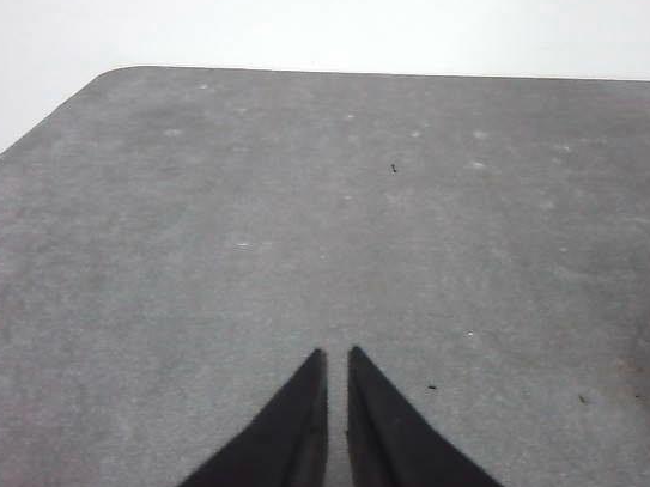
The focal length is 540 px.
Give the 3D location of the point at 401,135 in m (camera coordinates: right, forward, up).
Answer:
(0.077, 0.540, 0.108)

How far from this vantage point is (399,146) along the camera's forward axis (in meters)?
0.517

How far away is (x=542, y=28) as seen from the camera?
67.7 cm

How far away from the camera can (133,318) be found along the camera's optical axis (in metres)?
0.312

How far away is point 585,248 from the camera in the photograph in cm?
37.6

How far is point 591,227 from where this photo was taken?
399 mm

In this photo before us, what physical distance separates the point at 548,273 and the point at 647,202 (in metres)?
0.149

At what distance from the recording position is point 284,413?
93 mm

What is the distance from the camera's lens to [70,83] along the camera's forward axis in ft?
2.391

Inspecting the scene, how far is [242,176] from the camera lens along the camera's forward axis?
0.462 metres

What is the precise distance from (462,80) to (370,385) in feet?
2.154

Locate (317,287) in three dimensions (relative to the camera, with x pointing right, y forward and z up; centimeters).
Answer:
(-0.4, 33.7, -2.7)

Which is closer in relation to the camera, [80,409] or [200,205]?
[80,409]

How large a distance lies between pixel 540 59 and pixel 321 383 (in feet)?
2.325

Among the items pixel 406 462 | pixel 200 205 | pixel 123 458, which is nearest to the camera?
pixel 406 462

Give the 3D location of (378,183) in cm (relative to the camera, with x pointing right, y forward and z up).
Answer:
(4.5, 45.4, 5.0)

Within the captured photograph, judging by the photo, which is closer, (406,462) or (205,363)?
(406,462)

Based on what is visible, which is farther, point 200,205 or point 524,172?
point 524,172

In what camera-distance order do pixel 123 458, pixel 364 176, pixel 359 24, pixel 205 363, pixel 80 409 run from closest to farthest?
pixel 123 458 < pixel 80 409 < pixel 205 363 < pixel 364 176 < pixel 359 24

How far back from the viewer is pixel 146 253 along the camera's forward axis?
36.6cm

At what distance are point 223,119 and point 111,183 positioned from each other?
0.529ft

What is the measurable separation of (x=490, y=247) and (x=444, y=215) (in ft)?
0.157

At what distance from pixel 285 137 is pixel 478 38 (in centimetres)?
32.0
